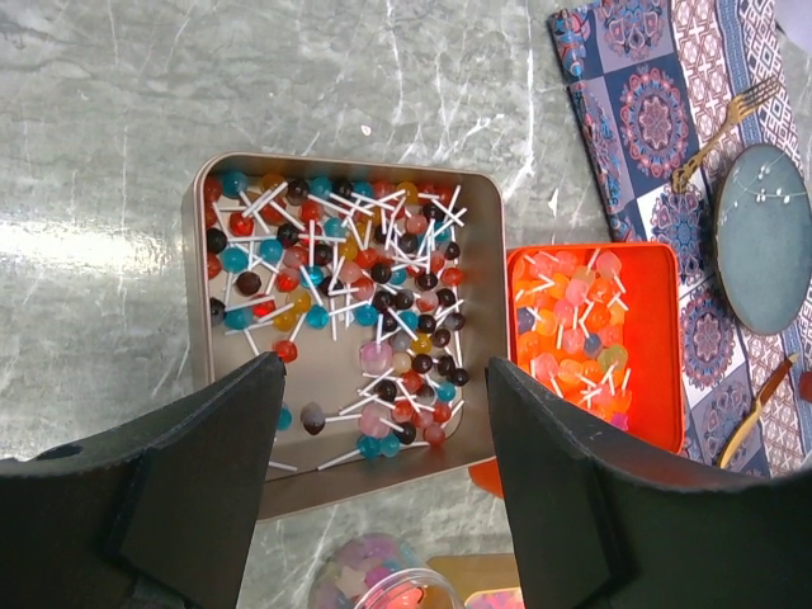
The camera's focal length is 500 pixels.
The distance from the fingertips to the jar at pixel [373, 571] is 21 centimeters.
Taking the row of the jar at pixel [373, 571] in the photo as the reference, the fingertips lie above it.
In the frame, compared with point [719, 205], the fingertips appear lower.
